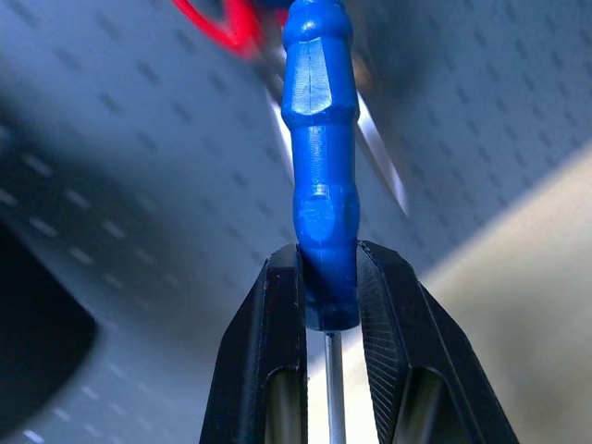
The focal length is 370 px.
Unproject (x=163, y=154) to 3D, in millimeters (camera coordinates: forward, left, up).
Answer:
(213, 76, 41)

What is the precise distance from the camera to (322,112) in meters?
0.096

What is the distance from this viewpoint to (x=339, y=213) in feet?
0.322

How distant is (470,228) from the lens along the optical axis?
12.04 inches

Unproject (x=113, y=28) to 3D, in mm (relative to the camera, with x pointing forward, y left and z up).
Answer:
(184, 92, 100)

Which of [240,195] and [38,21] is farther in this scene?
[240,195]

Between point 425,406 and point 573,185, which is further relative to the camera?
point 573,185

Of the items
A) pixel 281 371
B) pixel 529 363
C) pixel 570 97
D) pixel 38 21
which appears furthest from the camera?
pixel 570 97

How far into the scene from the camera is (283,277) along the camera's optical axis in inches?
3.10

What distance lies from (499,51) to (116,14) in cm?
24.0

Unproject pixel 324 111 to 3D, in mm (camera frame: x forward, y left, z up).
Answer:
(96, -8, 30)

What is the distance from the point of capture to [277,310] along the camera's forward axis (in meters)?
0.069

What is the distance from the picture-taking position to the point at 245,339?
6.7 centimetres

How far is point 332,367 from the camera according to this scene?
4.30 inches

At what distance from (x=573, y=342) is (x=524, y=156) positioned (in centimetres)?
15.1

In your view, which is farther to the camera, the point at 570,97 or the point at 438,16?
the point at 570,97

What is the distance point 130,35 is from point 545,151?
0.309 meters

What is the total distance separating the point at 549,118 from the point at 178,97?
276 mm

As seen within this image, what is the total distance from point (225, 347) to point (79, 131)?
0.183 m

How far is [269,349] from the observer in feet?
0.207

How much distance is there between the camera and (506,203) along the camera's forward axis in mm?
302

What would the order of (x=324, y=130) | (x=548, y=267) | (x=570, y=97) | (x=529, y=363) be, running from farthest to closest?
1. (x=570, y=97)
2. (x=548, y=267)
3. (x=529, y=363)
4. (x=324, y=130)

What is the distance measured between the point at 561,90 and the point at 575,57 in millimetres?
23
